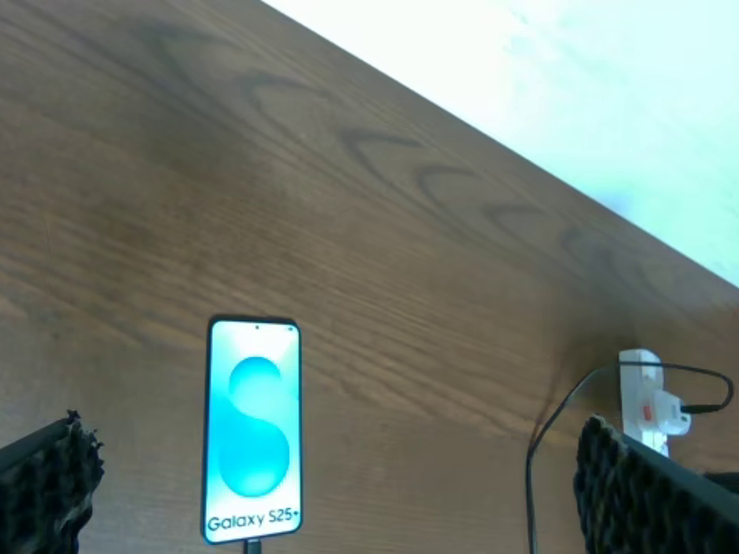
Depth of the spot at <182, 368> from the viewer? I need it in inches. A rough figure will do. 14
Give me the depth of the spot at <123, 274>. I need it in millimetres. 350
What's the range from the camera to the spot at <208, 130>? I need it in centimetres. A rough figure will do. 41
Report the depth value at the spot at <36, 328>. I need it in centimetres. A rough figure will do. 31
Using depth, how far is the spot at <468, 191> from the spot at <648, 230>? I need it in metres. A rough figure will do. 0.38
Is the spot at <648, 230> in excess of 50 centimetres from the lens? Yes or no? Yes
